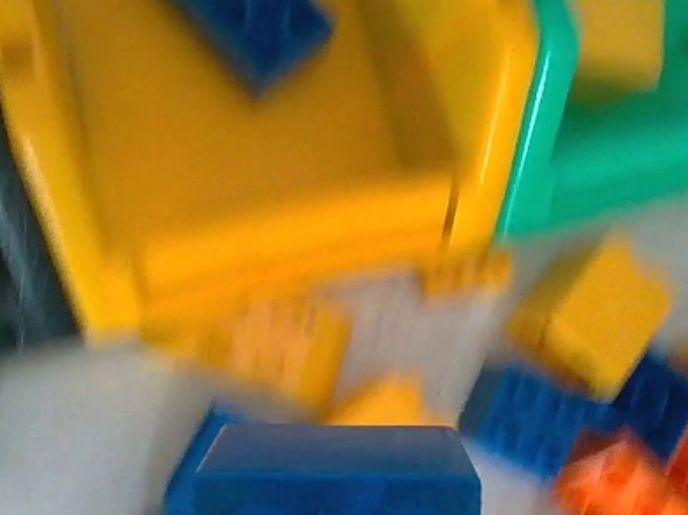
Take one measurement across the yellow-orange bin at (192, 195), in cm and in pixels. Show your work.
Real span ≈ 12.1 cm
Edge pixels: (6, 115), (528, 0)
Span in pixels = √((528 − 6)² + (115 − 0)²) = 535 px
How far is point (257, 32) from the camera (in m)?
0.205
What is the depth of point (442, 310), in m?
0.239
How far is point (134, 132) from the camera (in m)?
0.215
